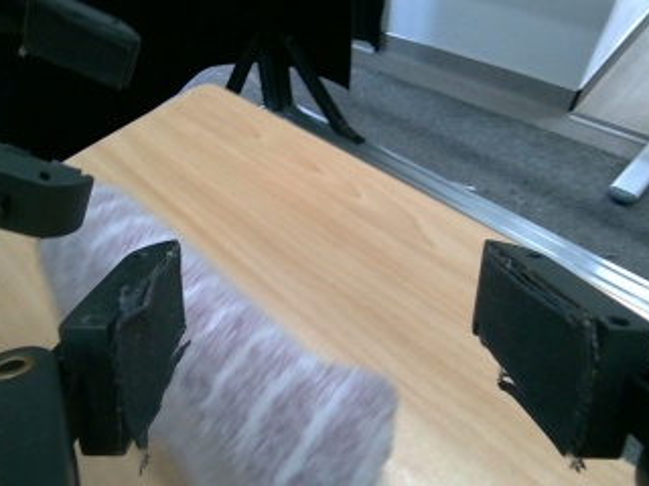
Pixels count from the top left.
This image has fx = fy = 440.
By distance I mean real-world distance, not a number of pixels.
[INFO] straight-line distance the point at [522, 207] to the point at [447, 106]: 0.49 m
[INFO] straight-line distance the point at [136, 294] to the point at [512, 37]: 1.64 m
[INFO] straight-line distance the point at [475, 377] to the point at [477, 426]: 0.03 m
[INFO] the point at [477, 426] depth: 0.28 m
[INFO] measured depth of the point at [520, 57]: 1.46 m
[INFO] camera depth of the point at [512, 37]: 1.44 m
